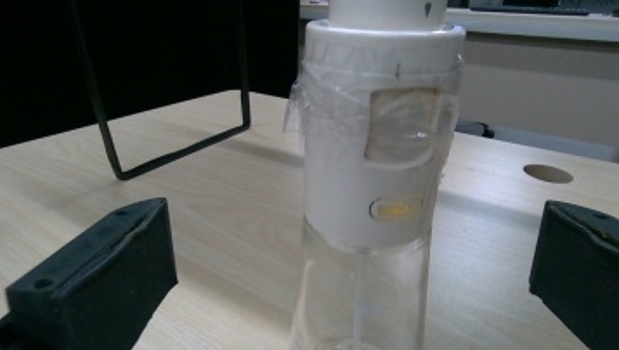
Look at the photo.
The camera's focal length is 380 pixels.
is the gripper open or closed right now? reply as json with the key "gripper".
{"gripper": "open"}
From the spot @ (370, 229), how far is pixel (397, 132) in inches? Just the number.
1.2
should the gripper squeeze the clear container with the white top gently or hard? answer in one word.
gently
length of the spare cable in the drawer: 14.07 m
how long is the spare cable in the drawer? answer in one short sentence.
the spare cable is 14.07 m long.
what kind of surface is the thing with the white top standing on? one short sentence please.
it's standing on a light wood-look table.
